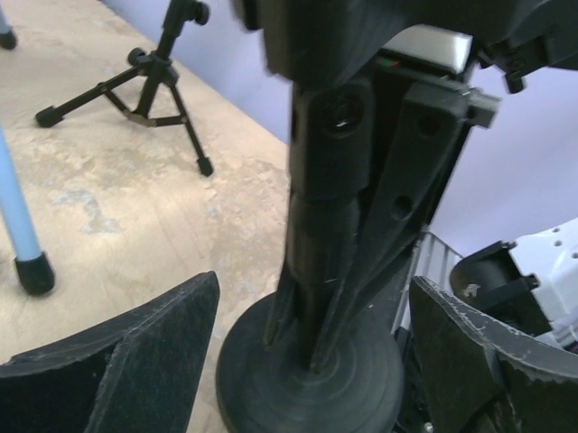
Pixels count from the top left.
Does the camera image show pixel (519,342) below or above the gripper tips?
below
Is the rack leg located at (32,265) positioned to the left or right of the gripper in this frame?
left
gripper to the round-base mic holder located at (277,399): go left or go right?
left
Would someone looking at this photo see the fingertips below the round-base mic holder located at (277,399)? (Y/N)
N
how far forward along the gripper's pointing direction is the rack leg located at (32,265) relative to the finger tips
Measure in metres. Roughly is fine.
0.06 metres
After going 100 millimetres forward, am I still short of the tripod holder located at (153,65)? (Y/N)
Y
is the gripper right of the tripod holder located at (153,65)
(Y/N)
Y
